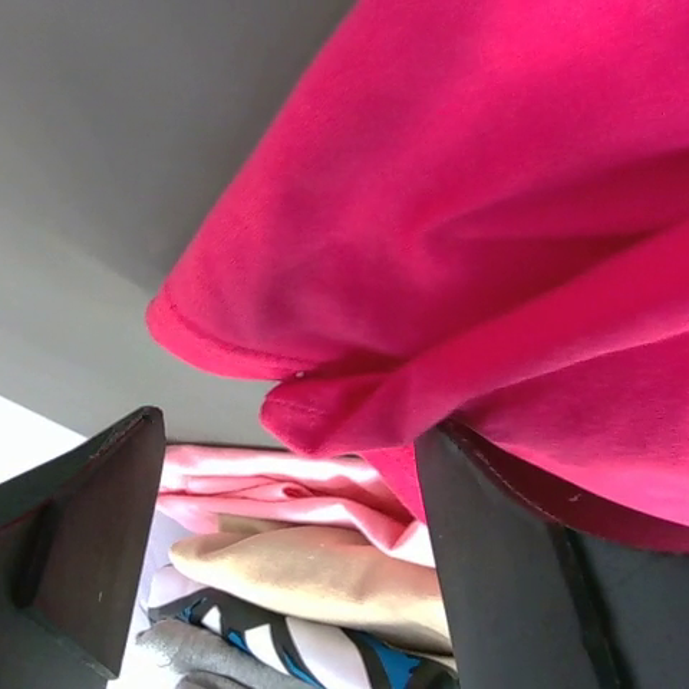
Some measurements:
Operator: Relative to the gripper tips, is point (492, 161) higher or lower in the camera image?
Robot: higher
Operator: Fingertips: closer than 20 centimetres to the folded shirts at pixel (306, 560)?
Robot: yep
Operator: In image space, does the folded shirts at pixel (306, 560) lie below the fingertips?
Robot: yep
